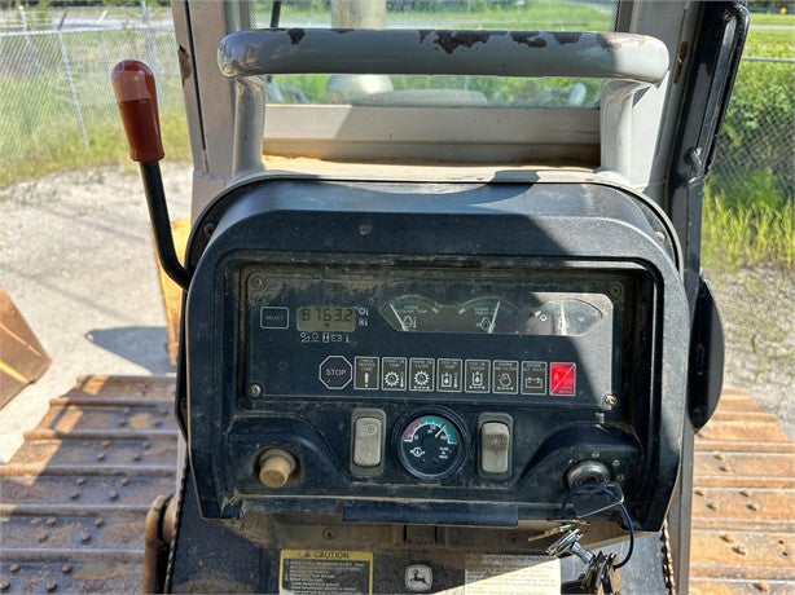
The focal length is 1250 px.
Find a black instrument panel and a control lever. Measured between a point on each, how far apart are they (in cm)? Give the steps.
Black instrument panel: pixel (433, 334), depth ≈ 109.1 cm
Control lever: pixel (146, 155), depth ≈ 108.6 cm
Gap in the image plane ≈ 29.3 cm
Depth gap = 109.1 − 108.6 = 0.5 cm
Distance = √(gap in the image plane² + depth gap²) = √(29.3² + 0.5²) = 29.3 cm
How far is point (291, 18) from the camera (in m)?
1.308
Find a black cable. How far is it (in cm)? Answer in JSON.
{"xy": [619, 505], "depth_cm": 107.0}
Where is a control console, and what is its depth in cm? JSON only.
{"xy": [431, 351], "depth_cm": 109.5}
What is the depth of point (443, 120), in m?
1.310
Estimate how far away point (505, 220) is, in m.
1.051
